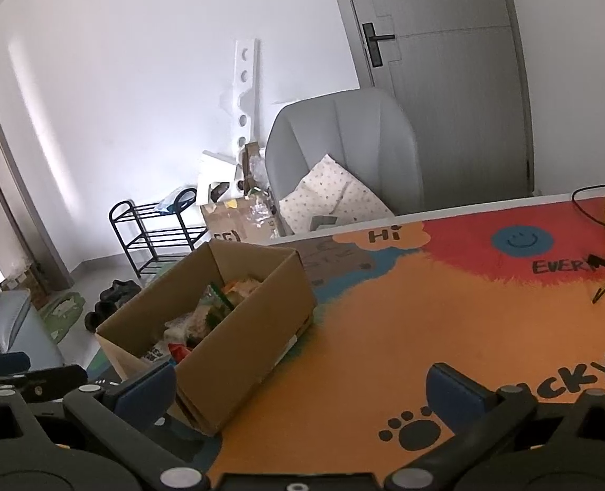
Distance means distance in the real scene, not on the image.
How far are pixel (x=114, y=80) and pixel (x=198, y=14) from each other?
2.2 feet
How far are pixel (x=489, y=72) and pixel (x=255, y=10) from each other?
4.0 feet
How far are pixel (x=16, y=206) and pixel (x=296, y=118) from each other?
7.9 feet
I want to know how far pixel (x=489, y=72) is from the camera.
5.6 feet
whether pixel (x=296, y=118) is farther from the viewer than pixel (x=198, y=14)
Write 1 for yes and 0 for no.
0
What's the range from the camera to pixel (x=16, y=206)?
7.8 feet
